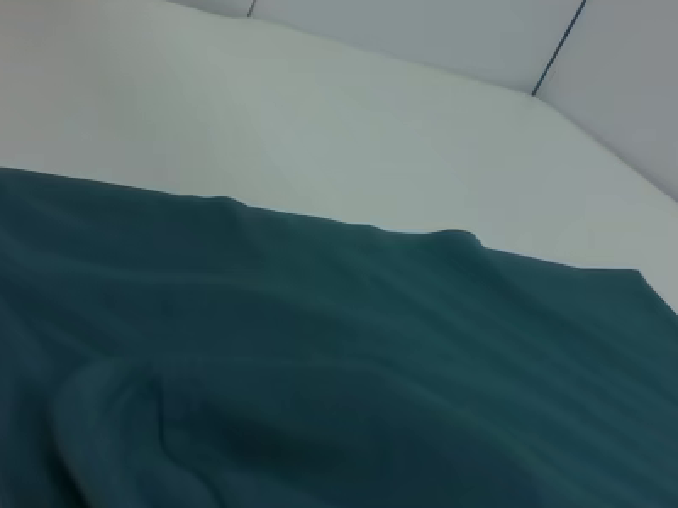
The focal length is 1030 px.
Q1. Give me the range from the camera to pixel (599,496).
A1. Estimated at 48.5 centimeters.

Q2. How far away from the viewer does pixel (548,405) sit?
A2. About 54.7 centimeters from the camera.

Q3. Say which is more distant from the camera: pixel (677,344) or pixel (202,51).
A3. Pixel (202,51) is more distant.

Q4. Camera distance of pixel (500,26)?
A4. Close to 111.7 centimeters.

